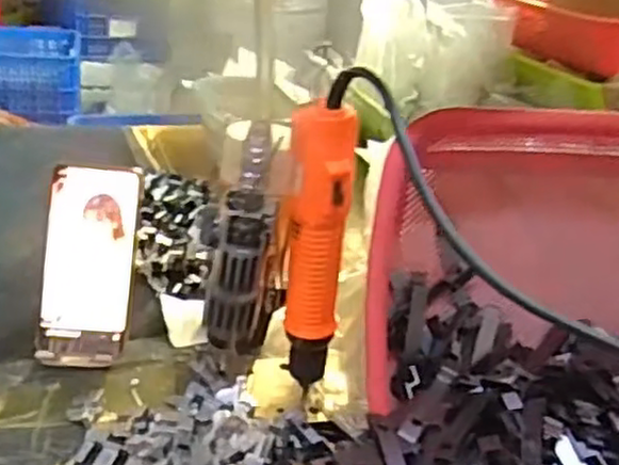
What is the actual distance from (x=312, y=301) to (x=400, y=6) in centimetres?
74.2

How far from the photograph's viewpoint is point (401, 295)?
650mm

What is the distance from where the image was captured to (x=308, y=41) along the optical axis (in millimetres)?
2718

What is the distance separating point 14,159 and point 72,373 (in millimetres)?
466

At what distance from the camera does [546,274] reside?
2.333 feet

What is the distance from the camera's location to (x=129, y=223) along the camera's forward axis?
0.654m

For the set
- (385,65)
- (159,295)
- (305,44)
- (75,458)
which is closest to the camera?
(75,458)

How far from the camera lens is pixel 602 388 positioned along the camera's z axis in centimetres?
59.8

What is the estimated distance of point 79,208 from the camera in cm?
65.0

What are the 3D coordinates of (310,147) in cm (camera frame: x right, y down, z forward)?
(0.1, -5.6, 50.1)

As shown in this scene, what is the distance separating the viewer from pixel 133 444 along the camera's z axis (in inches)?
21.61

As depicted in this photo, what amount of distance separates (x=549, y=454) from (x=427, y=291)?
168mm

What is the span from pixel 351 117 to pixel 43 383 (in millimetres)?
359

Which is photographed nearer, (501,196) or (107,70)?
(501,196)

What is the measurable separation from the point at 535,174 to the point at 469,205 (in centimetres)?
6.5

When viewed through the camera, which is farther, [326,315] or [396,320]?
[396,320]

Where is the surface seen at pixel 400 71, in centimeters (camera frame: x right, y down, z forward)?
(14.5, -25.7, 120.9)

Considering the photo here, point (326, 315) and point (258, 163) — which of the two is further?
point (326, 315)

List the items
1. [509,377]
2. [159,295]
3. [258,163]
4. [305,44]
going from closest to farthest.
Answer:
1. [258,163]
2. [509,377]
3. [159,295]
4. [305,44]

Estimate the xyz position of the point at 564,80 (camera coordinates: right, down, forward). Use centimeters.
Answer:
(37.0, -22.1, 110.5)

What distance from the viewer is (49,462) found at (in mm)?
562

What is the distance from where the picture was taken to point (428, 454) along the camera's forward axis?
54.0cm

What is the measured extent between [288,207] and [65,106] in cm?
223.7
